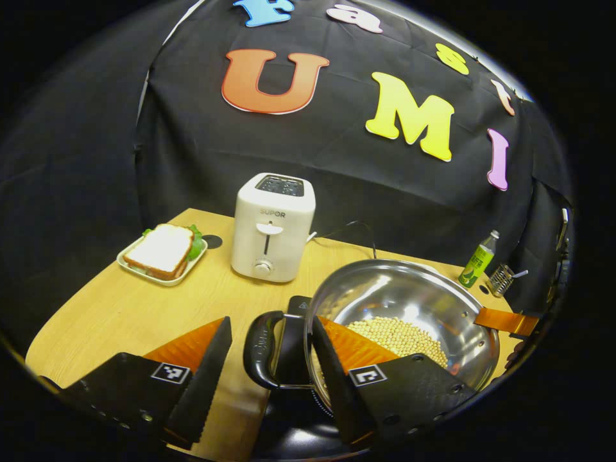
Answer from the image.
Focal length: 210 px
The estimated depth of the surface at <441, 180> from the camera is 23.3 inches.
The distance from the camera to the surface at <370, 322> is 9.1 inches.
The z-distance from the camera to the surface at <235, 350> is 7.5 inches.
The range offset of the surface at <147, 157> beyond the surface at <183, 310> is 8.9 inches.
The surface at <418, 281> lies at roughly 10.4 inches from the camera.
The real-world distance between the surface at <147, 157> and the surface at <235, 350> is approximately 24.7 inches.
In this image, the depth of the surface at <157, 297> is roughly 8.4 inches.
